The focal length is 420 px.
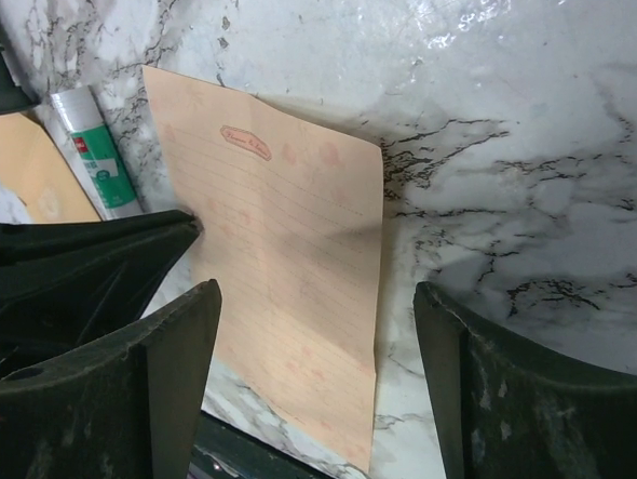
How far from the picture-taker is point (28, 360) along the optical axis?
0.20 metres

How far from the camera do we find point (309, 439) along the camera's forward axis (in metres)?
0.28

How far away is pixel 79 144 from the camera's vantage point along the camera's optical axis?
245 mm

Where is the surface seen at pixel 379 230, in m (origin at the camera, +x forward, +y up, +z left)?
(0.148, 0.003, -0.021)

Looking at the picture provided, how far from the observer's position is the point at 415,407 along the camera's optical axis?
18.8 centimetres

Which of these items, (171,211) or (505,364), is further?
(171,211)

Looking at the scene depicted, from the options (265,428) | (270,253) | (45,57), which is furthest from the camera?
(265,428)

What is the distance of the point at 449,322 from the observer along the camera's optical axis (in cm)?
10.5

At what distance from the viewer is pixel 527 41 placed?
93 mm

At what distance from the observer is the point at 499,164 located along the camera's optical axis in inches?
4.38

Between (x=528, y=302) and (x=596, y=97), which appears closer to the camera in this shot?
(x=596, y=97)

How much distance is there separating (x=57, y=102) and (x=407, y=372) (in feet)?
0.76

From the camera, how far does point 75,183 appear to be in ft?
1.11

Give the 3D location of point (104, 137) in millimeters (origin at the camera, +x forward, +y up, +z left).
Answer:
(249, 59, 125)

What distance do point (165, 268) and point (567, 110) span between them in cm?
20.1

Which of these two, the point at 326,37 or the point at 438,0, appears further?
the point at 326,37

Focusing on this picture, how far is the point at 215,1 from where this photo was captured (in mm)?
150

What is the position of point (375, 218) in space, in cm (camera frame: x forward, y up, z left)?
(14.7, 0.7, -2.0)

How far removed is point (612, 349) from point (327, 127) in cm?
10.9

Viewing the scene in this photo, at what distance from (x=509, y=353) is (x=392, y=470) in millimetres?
180

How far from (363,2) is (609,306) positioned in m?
0.11

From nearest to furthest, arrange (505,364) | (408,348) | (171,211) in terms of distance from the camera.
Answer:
(505,364) → (408,348) → (171,211)

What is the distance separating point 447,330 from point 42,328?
7.43 inches
